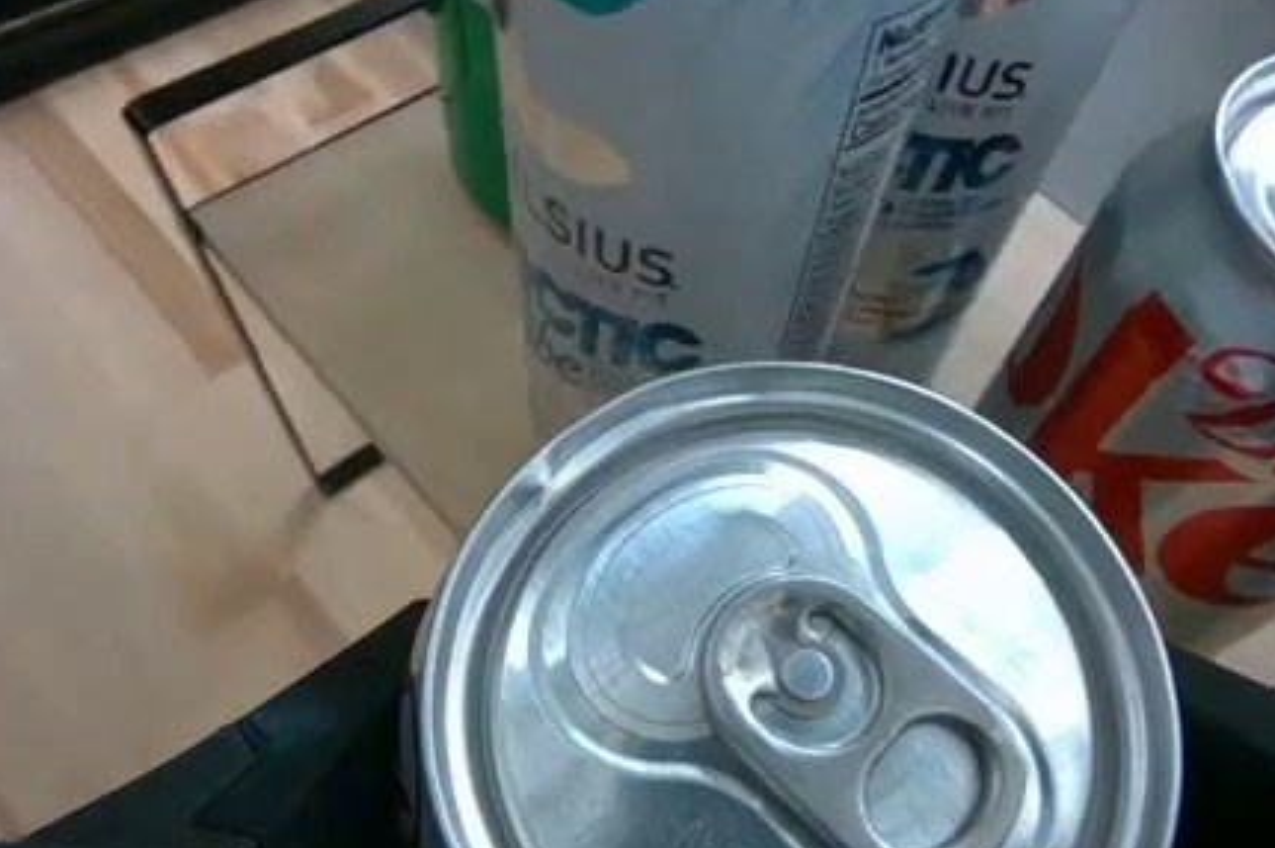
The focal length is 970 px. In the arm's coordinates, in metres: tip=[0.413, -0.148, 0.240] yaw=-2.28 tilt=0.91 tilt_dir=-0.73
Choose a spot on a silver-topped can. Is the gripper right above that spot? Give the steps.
Silver-topped can: pixel (790, 686)
Where the gripper would land: (781, 652)
Error right in the picture ~ -0.004 m
Error up in the picture ~ -0.017 m
Picture right, in the arm's axes = (cos(yaw), sin(yaw)) = (cos(-2.28), sin(-2.28)) = (-0.651, -0.759)
Picture up, in the arm's axes = (-sin(yaw), cos(yaw)) = (0.759, -0.651)
Move = error right * picture right + error up * picture up = -0.004 * (-0.651, -0.759) + (-0.017) * (0.759, -0.651) = (-0.010, 0.014) m
Target = tip + move = (0.413, -0.148) + (-0.010, 0.014) = (0.403, -0.134) m
Distance to move = sqrt((-0.010)**2 + 0.014**2) = 0.017 m
Lined up (within 0.02 m)? 0.017 < 0.02, so yes
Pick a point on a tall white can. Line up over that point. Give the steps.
Tall white can: pixel (766, 158)
Where the gripper would land: (781, 652)
Error right in the picture ~ -0.003 m
Error up in the picture ~ 0.048 m
Picture right, in the arm's axes = (cos(yaw), sin(yaw)) = (cos(-2.28), sin(-2.28)) = (-0.651, -0.759)
Picture up, in the arm's axes = (-sin(yaw), cos(yaw)) = (0.759, -0.651)
Move = error right * picture right + error up * picture up = -0.003 * (-0.651, -0.759) + 0.048 * (0.759, -0.651) = (0.038, -0.029) m
Target = tip + move = (0.413, -0.148) + (0.038, -0.029) = (0.451, -0.177) m
Distance to move = sqrt(0.038**2 + (-0.029)**2) = 0.048 m
Lined up before the move (within 0.02 m)? 0.048 >= 0.02, so no
